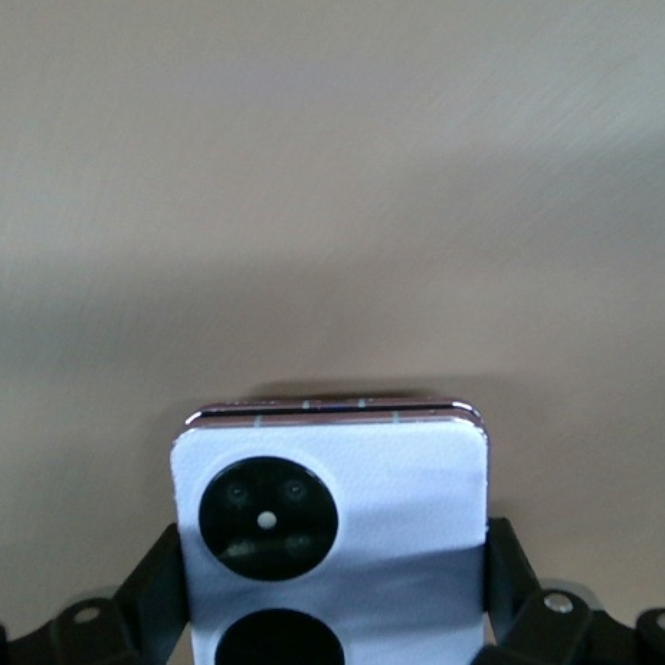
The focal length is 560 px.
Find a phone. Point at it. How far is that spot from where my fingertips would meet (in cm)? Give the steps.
Where the fingertips would meet: at (339, 536), depth: about 16.4 cm
Phone: at (333, 517), depth: about 13.0 cm
Ahead = object depth - fingertip depth = 13.0 - 16.4 = -3.4 cm
Right of the fingertips: about 0.1 cm
Down from the fingertips: about -1.7 cm
Total distance = sqrt(ahead^2 + right^2 + down^2) = sqrt((-3.4)^2 + 0.1^2 + (-1.7)^2) = 3.8 cm
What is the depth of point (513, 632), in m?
0.098
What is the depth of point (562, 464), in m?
0.156
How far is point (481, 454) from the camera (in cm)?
13.0
